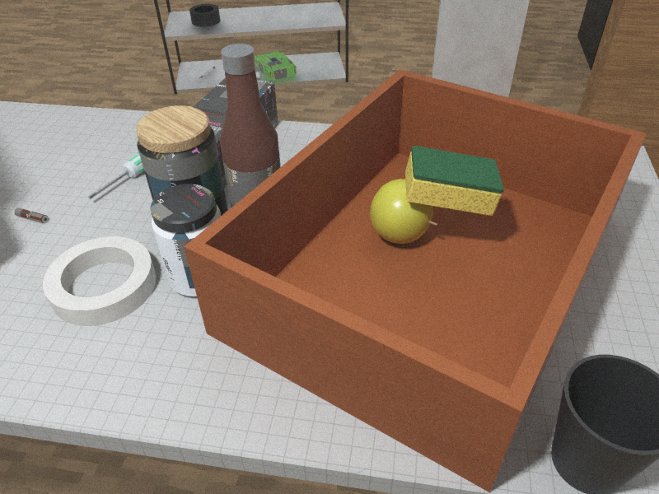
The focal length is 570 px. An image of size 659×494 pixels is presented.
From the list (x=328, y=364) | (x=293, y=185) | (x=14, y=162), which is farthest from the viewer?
(x=14, y=162)

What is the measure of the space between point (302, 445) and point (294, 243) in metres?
0.232

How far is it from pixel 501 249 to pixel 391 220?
0.456 ft

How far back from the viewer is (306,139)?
839 mm

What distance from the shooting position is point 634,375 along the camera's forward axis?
436 mm

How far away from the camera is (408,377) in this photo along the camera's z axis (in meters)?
0.419

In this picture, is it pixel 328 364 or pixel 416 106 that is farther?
pixel 416 106

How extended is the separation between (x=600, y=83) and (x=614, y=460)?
54.81 inches

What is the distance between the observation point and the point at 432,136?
754 mm

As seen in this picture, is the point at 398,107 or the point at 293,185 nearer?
the point at 293,185

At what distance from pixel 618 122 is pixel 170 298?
145.5 centimetres

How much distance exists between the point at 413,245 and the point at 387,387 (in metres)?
0.250

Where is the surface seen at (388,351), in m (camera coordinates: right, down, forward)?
(0.043, 0.077, 0.414)

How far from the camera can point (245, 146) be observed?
563 mm

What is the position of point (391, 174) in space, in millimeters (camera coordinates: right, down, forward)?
(84, -98, 766)

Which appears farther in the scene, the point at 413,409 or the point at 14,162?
the point at 14,162

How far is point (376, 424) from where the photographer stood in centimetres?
48.9

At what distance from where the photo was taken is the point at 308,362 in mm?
491

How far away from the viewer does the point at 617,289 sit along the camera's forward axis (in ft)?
1.998

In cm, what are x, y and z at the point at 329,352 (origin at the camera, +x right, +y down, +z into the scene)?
(0.0, 8.6, 46.2)

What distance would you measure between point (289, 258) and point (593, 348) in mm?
326

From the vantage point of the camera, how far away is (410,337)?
1.847 ft

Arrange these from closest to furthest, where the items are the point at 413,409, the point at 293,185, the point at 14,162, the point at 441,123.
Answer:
the point at 413,409
the point at 293,185
the point at 441,123
the point at 14,162
